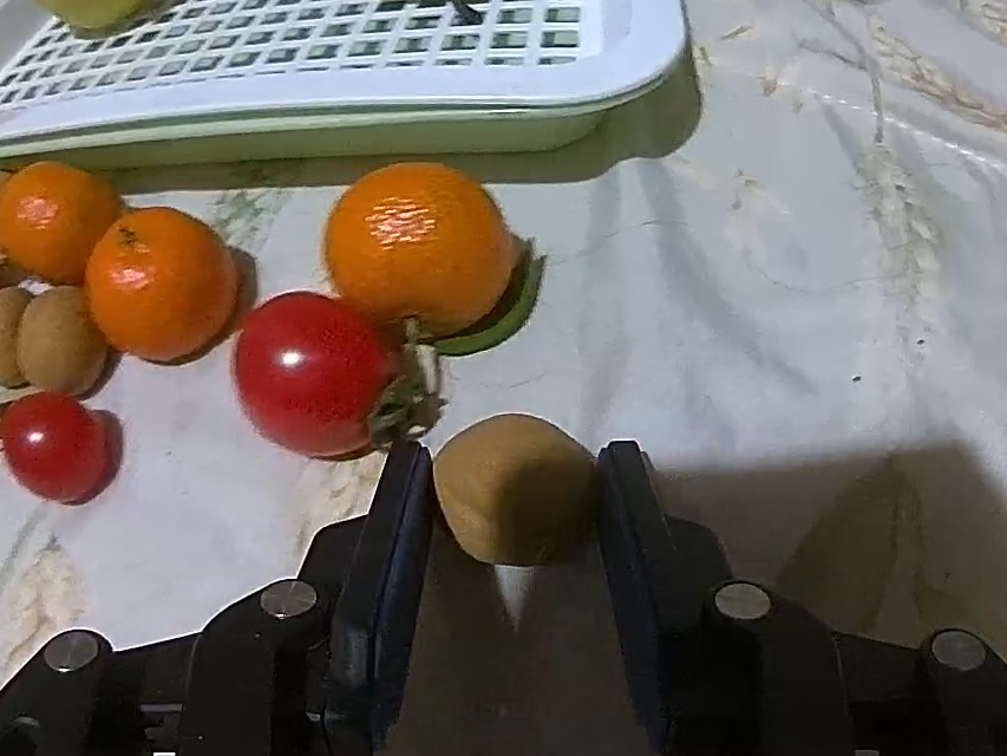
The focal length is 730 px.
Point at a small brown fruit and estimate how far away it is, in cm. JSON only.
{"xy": [514, 481], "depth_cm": 10.9}
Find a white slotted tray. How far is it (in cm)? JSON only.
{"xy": [390, 82], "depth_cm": 16.5}
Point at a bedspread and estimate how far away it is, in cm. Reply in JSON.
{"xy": [993, 279], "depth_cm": 14.4}
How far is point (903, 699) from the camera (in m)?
0.060
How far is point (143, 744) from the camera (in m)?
0.061
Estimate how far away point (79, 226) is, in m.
0.165
